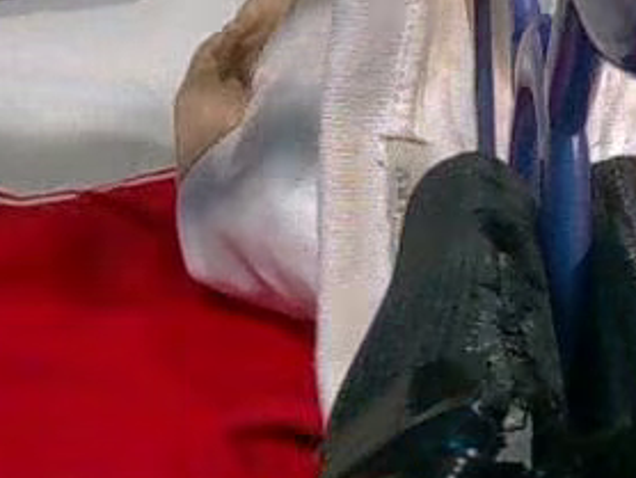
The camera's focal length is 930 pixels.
The depth of the surface at x=44, y=90 is 15.7 inches.
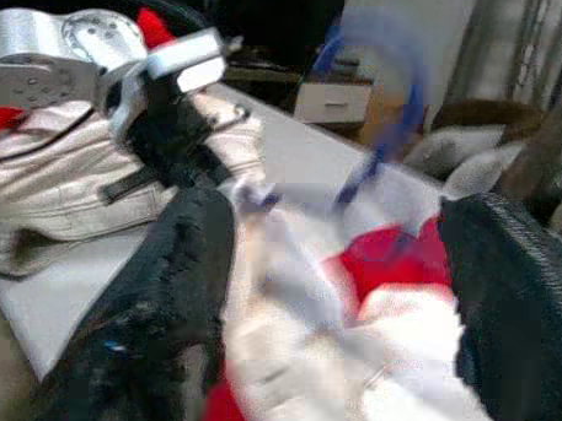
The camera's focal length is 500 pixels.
The depth of the surface at x=558, y=325 is 2.4 inches.
